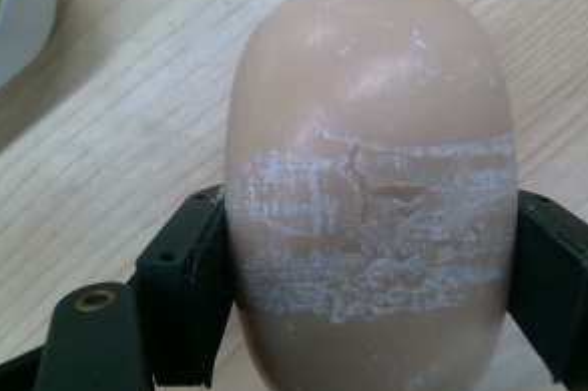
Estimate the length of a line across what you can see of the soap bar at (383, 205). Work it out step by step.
True span ≈ 4.8 cm
Edge pixels: (227, 205), (514, 205)
Apparent span = 514 - 227 = 287 px
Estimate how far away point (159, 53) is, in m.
0.119
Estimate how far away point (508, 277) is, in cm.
7.9
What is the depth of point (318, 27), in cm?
6.7
